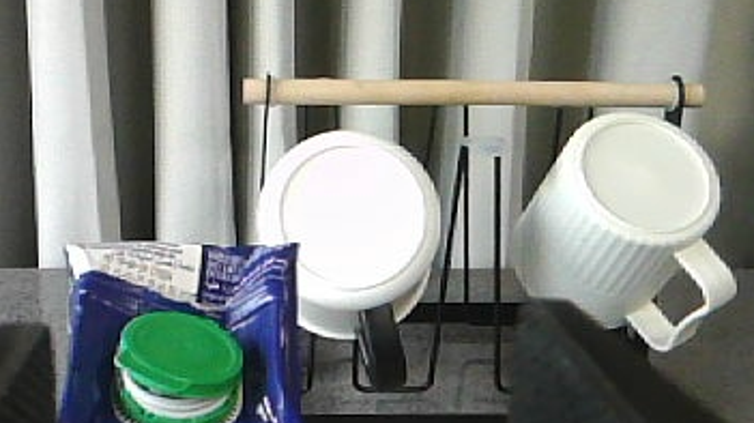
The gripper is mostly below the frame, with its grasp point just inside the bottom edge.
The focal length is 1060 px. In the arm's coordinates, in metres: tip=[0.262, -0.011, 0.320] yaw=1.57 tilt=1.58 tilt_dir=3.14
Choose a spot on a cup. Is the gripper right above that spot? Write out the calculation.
Cup: at (619, 215)
Going straight down, the gripper lands: below the picture
Error right in the picture ≈ 0.158 m
Error up in the picture ≈ 0.345 m
Picture right, in the arm's axes = (cos(yaw), sin(yaw)) = (cos(1.57), sin(1.57)) = (0.001, 1.000)
Picture up, in the arm's axes = (-sin(yaw), cos(yaw)) = (-1.000, 0.001)
Move = error right * picture right + error up * picture up = 0.158 * (0.001, 1.000) + 0.345 * (-1.000, 0.001) = (-0.345, 0.158) m
Goal = tip + move = (0.262, -0.011) + (-0.345, 0.158) = (-0.083, 0.147) m
Distance to move = sqrt((-0.345)^2 + 0.158^2) = 0.379 m
Lined up (within 0.02 m)? 0.379 >= 0.02, so no
